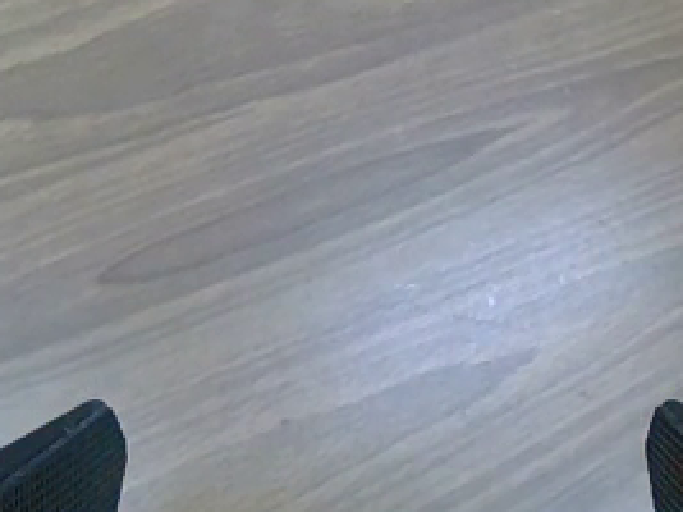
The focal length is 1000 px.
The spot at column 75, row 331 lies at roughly 33 centimetres from the camera.
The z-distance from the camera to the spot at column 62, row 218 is 34 centimetres.
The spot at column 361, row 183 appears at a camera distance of 36 centimetres.
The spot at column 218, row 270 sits 35 centimetres from the camera.
